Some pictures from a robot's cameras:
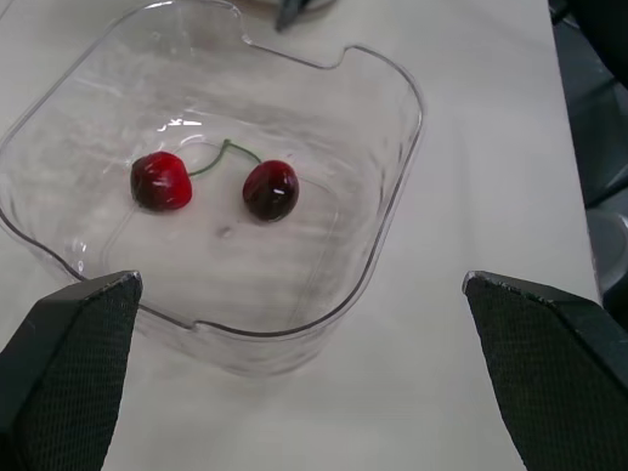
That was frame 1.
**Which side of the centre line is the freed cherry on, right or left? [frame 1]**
Left

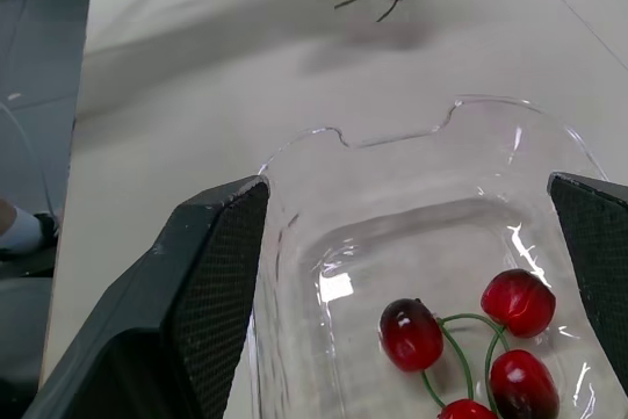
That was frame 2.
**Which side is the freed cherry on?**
Right

